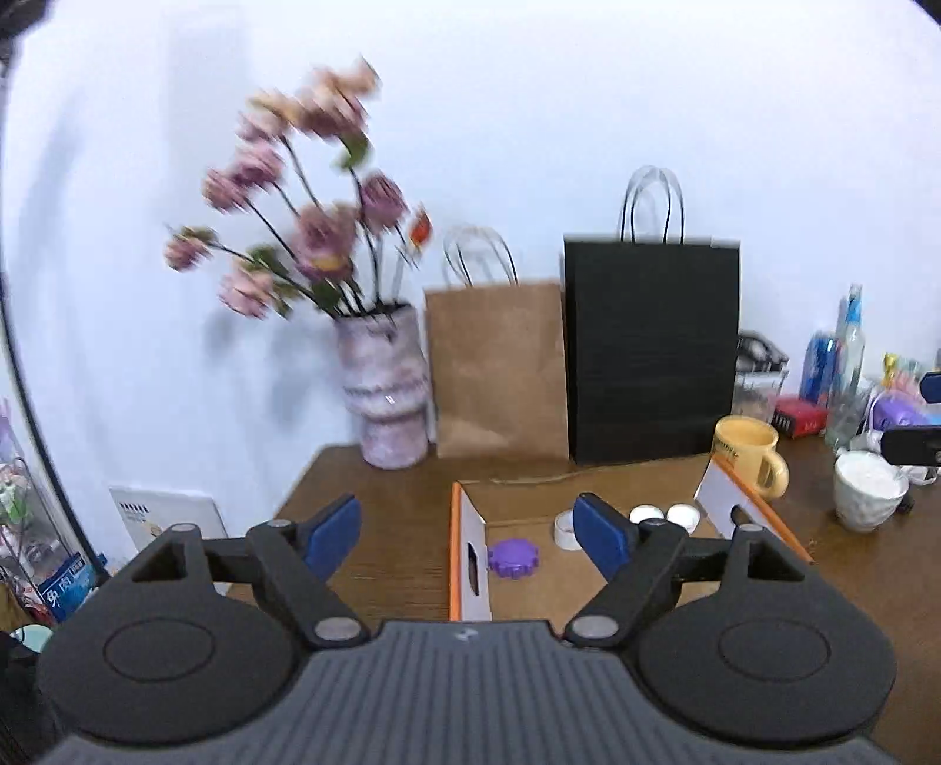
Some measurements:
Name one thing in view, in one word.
bag
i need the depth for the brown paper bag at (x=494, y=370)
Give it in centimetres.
64.7
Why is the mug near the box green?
It isn't green; it's yellow.
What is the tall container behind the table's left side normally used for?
holding flowers
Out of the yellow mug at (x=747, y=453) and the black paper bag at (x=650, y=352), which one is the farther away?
black paper bag
